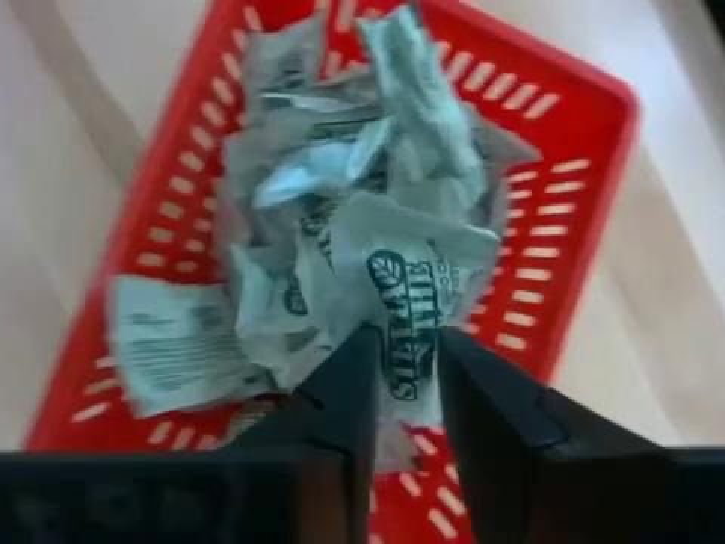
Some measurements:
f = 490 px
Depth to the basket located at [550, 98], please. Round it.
0.14 m

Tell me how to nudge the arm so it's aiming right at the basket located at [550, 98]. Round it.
right: 0.04 m and up: 0.05 m

